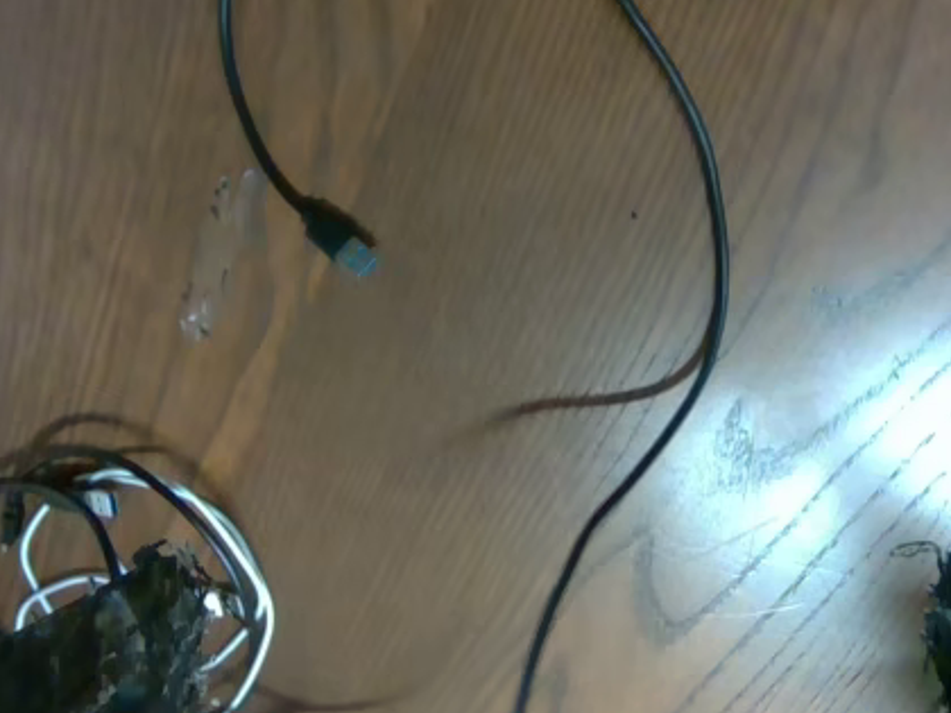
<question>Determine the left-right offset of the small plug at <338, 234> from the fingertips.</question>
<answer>I'd say 8.9 centimetres left.</answer>
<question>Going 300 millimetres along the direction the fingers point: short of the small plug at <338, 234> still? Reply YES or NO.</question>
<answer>NO.</answer>
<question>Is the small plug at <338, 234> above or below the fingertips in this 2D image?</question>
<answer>In the 2D image, the small plug at <338, 234> is above the fingertips.</answer>
